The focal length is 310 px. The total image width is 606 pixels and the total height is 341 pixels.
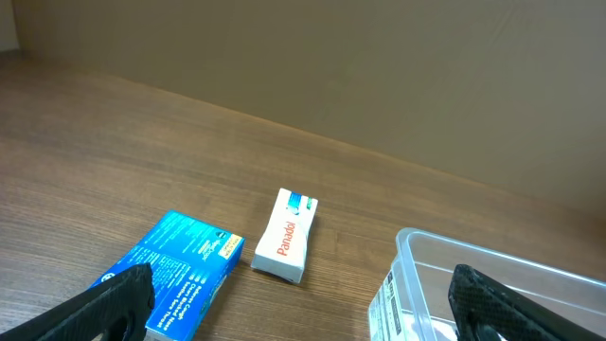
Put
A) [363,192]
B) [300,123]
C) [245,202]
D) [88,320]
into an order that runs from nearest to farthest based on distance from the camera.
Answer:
[88,320]
[245,202]
[363,192]
[300,123]

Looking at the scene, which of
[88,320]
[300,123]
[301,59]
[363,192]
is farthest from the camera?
[300,123]

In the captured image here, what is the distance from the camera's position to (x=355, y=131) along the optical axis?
0.62 metres

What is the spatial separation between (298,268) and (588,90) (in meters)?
0.62

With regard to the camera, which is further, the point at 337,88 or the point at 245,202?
the point at 337,88

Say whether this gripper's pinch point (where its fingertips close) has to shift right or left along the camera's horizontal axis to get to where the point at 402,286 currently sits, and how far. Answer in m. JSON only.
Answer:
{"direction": "right", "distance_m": 0.074}

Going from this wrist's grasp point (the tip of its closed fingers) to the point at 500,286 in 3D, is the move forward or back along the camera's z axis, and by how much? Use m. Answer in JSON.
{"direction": "back", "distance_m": 0.019}

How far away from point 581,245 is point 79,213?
0.78m

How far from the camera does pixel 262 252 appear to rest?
0.954 feet

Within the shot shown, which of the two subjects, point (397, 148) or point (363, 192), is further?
point (397, 148)

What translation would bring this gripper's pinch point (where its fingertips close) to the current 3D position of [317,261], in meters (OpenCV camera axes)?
(0.016, 0.066, 0.245)

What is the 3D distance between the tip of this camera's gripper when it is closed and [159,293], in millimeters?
175

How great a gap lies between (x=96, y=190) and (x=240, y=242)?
183mm

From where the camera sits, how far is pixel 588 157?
2.021 feet

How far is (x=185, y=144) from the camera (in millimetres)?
465

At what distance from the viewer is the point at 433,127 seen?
1.989ft

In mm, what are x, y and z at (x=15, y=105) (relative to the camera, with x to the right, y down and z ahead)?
(-404, -92, 427)

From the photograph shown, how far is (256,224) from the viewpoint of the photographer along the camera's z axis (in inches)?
14.33

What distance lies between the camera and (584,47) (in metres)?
0.51

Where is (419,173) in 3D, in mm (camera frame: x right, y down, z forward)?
(232, 5, 612)

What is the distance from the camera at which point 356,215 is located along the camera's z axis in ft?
1.43

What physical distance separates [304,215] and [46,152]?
0.32m

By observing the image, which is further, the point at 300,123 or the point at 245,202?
the point at 300,123

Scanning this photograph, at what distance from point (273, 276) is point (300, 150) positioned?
0.29 meters

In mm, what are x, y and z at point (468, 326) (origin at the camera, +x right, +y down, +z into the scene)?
(46, 43, 85)

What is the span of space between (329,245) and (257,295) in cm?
11.5

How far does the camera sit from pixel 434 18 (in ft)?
1.66
